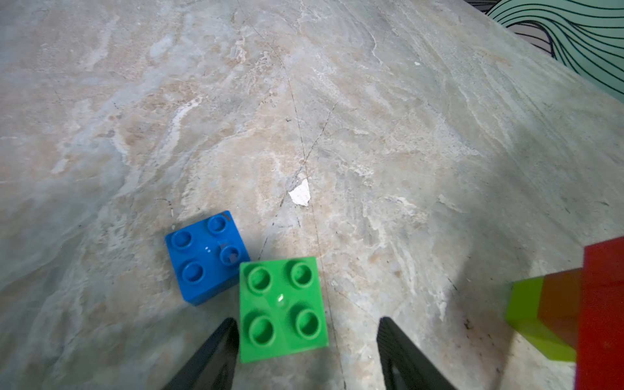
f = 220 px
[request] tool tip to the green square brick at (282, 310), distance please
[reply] approx. 0.7 inches
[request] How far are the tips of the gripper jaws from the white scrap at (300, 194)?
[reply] approx. 3.2 inches
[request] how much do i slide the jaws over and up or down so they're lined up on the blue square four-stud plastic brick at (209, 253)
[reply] left: 1.9 inches, then up: 0.7 inches
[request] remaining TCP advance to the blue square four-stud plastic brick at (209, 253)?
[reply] approx. 0.8 inches
